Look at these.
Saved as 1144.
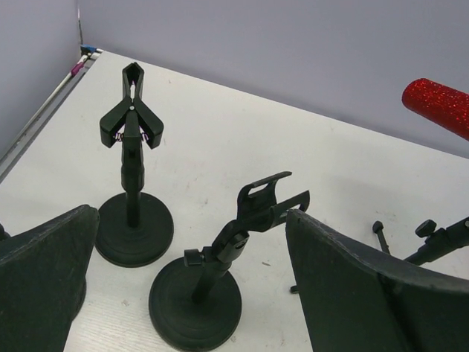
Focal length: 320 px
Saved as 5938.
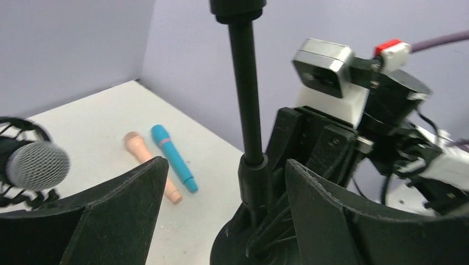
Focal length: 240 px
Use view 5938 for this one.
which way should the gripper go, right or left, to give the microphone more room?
Right
